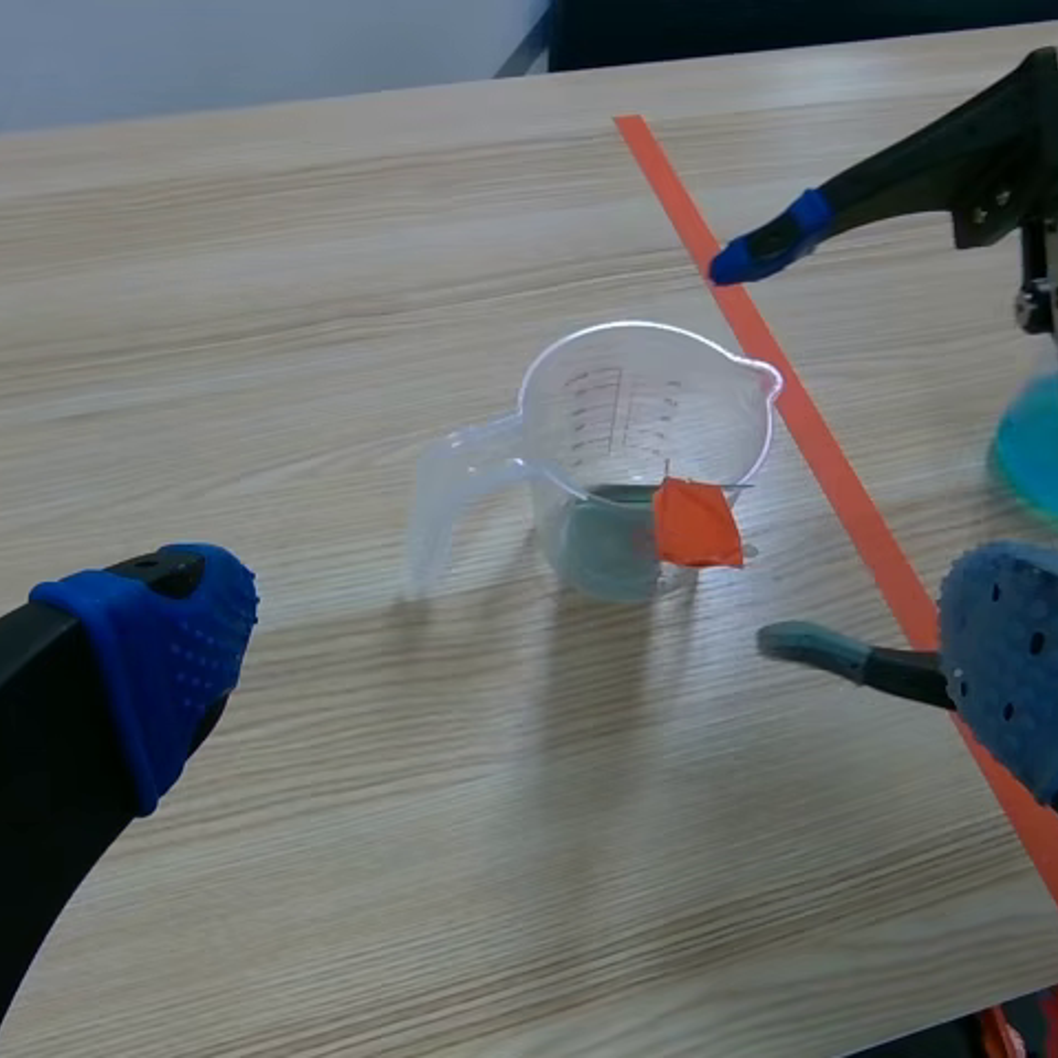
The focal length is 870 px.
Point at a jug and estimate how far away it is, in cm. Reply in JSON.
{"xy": [646, 455], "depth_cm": 39.3}
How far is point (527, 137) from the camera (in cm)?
56.1
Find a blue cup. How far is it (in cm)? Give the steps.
Location: (1034, 450)
Endpoints: (1027, 388), (1035, 511)
Size in pixels = √((1035 - 1027)² + (511 - 388)²) = 123 px
True size ≈ 5.9 cm
Distance = focal length × true size / size in pixels = 870 × 5.9 / 123 = 41.7 cm
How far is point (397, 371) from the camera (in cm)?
44.8
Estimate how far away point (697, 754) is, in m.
0.341
